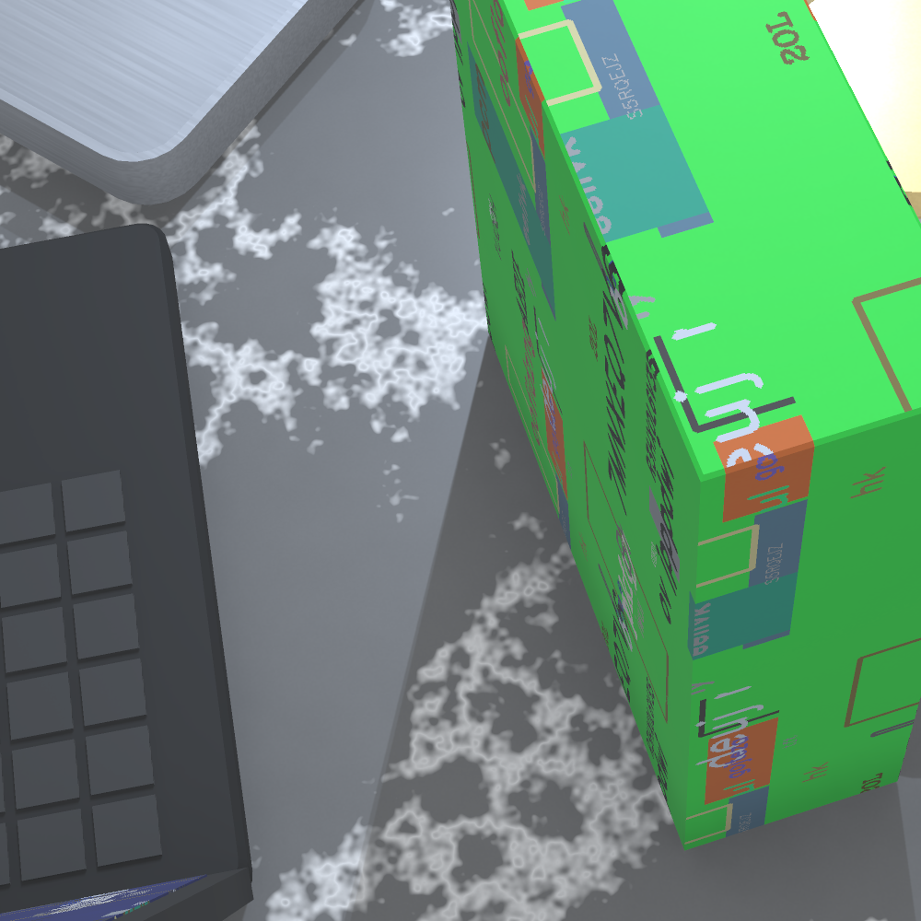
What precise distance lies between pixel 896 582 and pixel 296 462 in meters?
0.215

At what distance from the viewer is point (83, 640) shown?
577 mm

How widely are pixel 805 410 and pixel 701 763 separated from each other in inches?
5.43

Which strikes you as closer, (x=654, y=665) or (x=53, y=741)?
(x=654, y=665)

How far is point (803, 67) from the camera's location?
0.425 metres

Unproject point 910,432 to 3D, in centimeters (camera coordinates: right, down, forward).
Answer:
(8.0, -0.5, 39.2)

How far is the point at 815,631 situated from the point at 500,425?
17.6 cm

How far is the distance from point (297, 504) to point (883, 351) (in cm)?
24.8

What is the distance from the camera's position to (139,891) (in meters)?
0.501

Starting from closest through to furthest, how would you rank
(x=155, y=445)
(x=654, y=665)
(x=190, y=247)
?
(x=654, y=665) < (x=155, y=445) < (x=190, y=247)

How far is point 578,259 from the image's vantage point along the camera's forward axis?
438mm

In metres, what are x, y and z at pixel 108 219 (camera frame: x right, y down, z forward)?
(-0.105, -0.072, 0.659)

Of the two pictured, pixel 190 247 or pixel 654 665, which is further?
pixel 190 247

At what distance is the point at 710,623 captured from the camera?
1.431 ft

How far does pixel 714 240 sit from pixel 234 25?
319 mm

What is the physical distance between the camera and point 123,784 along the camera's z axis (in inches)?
21.93

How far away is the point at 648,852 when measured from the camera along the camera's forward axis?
1.810 feet

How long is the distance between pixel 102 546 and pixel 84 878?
0.300ft

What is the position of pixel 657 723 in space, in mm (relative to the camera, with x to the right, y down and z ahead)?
(47, 63, 530)

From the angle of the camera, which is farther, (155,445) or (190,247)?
(190,247)

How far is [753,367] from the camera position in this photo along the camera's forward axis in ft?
1.289

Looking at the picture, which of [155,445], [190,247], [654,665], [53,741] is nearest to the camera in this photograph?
[654,665]

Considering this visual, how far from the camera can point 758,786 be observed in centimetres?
52.6
